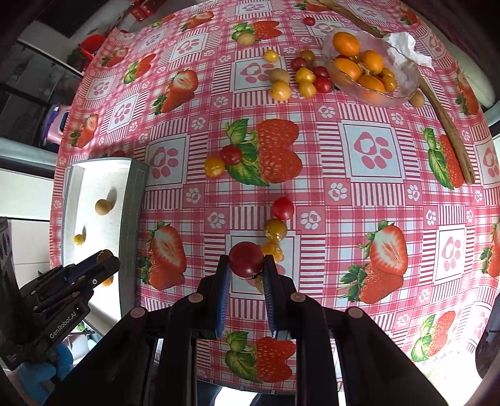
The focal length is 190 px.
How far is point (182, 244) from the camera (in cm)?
21.3
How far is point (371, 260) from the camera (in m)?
0.16
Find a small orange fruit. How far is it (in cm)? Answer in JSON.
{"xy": [344, 65], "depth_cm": 14.6}
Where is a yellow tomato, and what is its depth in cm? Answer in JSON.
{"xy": [271, 55], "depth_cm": 18.9}
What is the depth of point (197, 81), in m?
0.23
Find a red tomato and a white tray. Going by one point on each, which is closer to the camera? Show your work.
Red tomato: at (282, 209), depth: about 17.3 cm
White tray: at (115, 179), depth: about 24.8 cm
Depths: 17.3 < 24.8
Answer: red tomato
